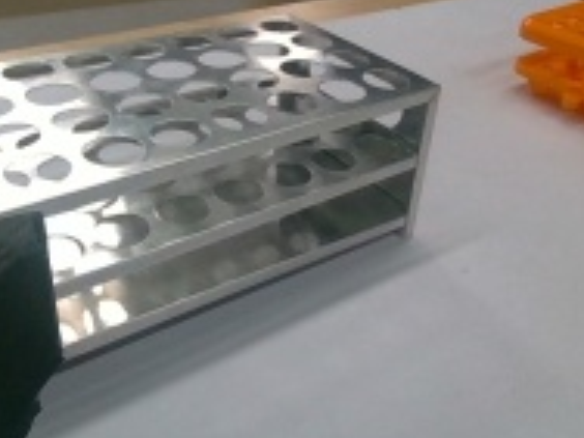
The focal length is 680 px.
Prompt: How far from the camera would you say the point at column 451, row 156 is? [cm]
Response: ~38 centimetres.

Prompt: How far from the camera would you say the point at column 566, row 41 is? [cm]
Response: ~41 centimetres.

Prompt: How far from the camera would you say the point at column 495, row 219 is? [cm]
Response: ~33 centimetres.

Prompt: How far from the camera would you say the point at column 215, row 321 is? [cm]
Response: ~26 centimetres.

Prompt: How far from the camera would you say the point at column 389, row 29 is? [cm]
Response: ~55 centimetres.

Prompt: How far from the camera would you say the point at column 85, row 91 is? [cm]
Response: ~25 centimetres.

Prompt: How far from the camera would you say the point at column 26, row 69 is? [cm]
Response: ~26 centimetres.

